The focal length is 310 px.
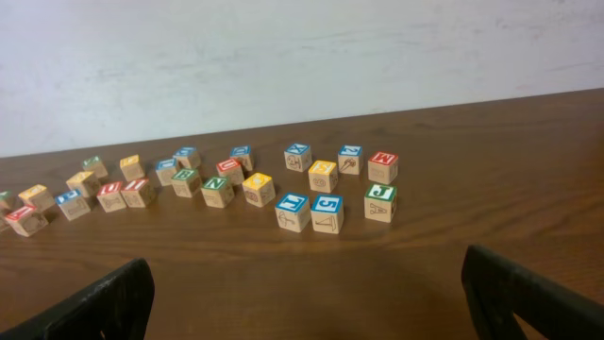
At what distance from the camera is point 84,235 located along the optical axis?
40.2cm

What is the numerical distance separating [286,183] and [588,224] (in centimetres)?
33.5

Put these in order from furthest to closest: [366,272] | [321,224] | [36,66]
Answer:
1. [36,66]
2. [321,224]
3. [366,272]

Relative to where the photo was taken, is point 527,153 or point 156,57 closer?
point 527,153

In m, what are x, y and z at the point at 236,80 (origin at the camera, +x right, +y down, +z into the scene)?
(-0.118, -0.166, 0.578)

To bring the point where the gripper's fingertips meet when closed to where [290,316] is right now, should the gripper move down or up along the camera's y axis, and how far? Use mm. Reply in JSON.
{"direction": "down", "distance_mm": 93}

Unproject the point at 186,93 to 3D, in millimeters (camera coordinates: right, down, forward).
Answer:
(-219, -147, 595)

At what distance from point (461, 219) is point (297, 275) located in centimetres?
18.6

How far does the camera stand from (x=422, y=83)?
56.3cm

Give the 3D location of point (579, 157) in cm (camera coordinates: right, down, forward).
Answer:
(36.3, -1.5, 39.1)

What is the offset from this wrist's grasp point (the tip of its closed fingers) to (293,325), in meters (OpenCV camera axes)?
(-0.005, 0.097, 0.161)

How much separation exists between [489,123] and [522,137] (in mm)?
61

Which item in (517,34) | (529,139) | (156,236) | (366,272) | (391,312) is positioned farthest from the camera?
(517,34)

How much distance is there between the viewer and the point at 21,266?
36.7 centimetres

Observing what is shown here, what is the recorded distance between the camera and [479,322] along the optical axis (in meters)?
0.09

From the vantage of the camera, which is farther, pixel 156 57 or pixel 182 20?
pixel 156 57

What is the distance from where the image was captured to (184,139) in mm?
629

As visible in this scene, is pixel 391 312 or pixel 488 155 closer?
pixel 391 312

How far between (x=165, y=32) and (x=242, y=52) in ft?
0.45

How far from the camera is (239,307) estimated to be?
0.28 metres

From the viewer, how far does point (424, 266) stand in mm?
285

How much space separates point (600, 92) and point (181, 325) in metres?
0.75

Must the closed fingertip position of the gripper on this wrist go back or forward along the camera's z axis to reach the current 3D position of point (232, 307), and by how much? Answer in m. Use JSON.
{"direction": "forward", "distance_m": 0.184}

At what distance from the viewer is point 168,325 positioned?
10.69 inches

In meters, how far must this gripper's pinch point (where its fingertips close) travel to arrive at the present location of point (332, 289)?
0.20

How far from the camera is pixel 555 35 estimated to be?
0.51 m

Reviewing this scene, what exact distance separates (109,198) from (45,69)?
357 millimetres
